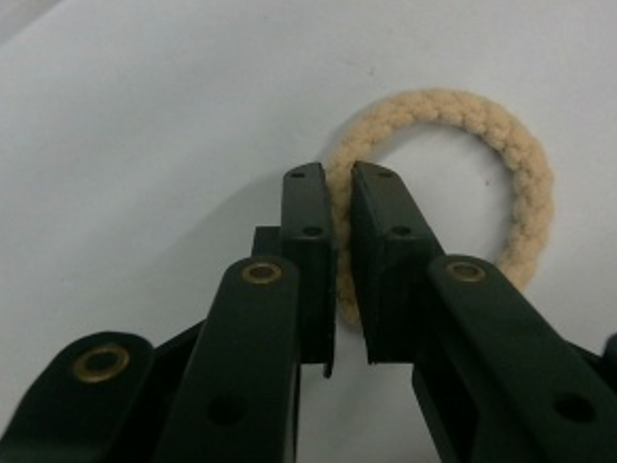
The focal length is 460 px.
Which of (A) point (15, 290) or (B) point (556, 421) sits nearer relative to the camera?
(B) point (556, 421)

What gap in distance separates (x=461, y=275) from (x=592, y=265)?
0.056m

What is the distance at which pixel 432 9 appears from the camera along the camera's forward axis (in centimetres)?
11.4

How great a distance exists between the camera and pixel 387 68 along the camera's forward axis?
0.375ft

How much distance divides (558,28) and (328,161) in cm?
6.7

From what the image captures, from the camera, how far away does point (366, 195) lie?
0.296 feet

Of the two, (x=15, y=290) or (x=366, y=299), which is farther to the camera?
(x=15, y=290)

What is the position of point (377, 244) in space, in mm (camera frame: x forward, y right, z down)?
(80, 12, 2)

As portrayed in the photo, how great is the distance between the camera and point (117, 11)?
117 millimetres

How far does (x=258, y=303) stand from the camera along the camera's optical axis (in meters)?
0.068

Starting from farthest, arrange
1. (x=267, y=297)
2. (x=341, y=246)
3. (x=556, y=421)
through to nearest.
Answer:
(x=341, y=246) → (x=267, y=297) → (x=556, y=421)

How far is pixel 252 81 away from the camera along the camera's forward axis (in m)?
0.115

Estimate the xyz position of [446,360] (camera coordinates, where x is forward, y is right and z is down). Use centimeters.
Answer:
(7.4, 2.2, 2.1)

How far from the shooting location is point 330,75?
0.115 meters

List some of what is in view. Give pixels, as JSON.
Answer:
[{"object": "cream braided rope ring", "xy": [480, 180]}]

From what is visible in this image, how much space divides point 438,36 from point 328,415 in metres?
0.098

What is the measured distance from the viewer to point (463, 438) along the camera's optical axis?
69mm

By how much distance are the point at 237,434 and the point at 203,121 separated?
0.280 ft
